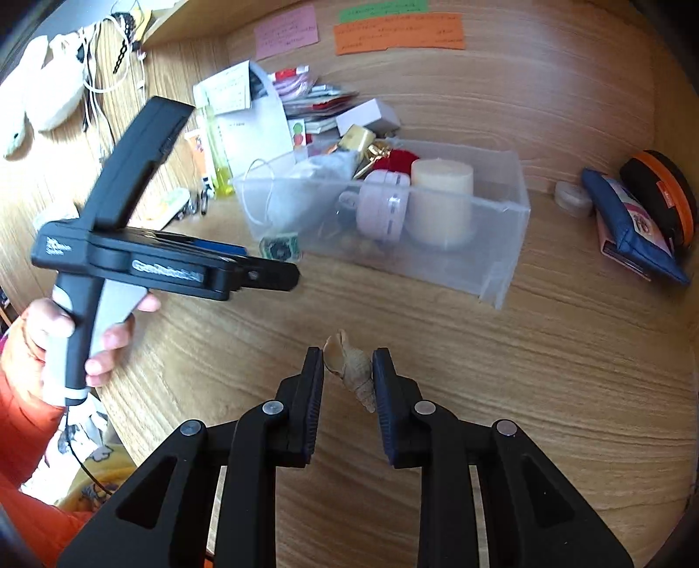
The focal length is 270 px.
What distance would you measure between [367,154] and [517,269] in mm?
190

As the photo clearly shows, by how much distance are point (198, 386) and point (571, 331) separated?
0.258 metres

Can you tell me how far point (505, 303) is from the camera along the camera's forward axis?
17.1 cm

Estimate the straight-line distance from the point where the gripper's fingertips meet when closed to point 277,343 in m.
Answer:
0.063

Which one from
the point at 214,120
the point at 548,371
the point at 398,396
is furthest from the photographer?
the point at 214,120

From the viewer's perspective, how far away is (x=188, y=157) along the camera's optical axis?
0.412m

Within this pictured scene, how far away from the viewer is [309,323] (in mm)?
183

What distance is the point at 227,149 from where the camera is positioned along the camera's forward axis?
1.328 ft

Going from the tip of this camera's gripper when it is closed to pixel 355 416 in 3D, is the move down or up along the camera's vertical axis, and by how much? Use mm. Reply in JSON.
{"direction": "down", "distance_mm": 28}

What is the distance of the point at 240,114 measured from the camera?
34.4 centimetres

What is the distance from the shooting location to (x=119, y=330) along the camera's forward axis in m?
0.127

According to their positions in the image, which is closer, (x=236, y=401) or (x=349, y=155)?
(x=236, y=401)

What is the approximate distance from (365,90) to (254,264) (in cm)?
37.7

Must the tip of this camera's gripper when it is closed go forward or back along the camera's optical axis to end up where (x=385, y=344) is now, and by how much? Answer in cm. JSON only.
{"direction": "forward", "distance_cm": 3.2}

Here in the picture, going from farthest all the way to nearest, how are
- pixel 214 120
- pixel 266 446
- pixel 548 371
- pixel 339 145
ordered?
pixel 214 120
pixel 339 145
pixel 548 371
pixel 266 446

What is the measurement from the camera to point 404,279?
205 millimetres

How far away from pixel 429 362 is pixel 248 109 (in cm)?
41.9

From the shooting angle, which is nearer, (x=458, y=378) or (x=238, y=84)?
(x=458, y=378)

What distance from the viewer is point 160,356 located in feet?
0.560

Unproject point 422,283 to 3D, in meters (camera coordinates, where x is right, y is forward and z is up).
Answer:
(0.058, 0.199, 0.006)

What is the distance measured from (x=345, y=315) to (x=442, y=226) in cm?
8.7

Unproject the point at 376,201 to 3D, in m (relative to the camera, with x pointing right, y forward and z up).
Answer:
(0.021, 0.171, 0.059)

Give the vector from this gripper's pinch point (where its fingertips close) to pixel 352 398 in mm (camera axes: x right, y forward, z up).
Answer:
(3, 8, -21)

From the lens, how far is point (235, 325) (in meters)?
0.189

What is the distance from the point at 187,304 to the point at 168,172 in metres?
0.343

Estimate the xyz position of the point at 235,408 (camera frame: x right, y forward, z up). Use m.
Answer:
(-0.063, 0.138, -0.068)

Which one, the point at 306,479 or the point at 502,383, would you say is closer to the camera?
the point at 306,479
